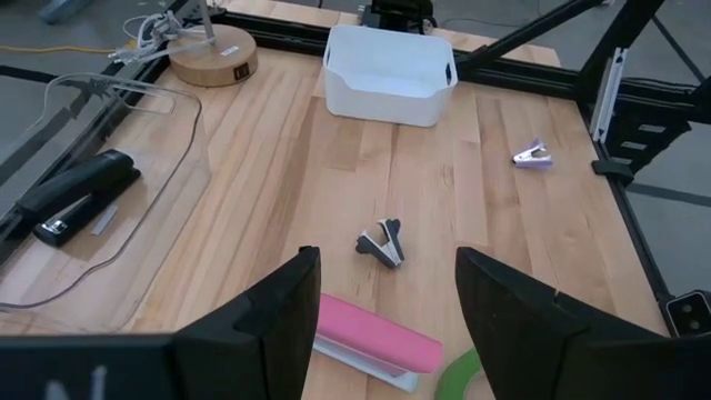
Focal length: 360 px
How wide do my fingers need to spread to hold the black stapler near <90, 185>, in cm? 5.6cm
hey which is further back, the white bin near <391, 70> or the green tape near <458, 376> the white bin
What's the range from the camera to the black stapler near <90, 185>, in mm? 392mm
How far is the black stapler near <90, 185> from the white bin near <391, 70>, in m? 0.466m
